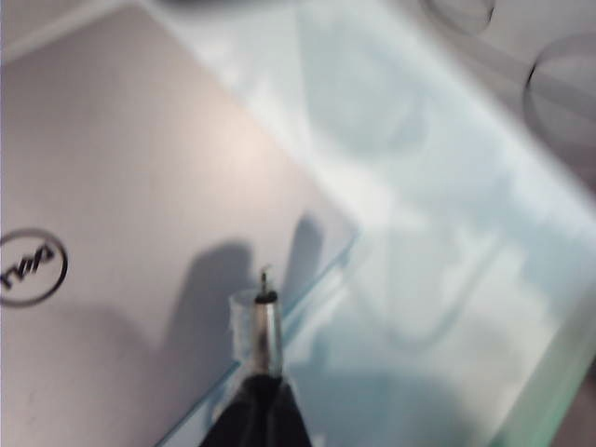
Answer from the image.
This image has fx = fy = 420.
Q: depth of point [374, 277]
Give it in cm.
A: Its depth is about 29.9 cm.
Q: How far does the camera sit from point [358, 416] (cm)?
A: 26.3 cm, roughly.
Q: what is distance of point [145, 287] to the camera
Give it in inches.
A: About 9.3 in from the camera.
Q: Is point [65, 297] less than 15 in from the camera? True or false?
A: True
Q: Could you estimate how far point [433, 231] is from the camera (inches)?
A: The camera is 12.8 in from point [433, 231].
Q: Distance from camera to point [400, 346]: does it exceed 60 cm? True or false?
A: False
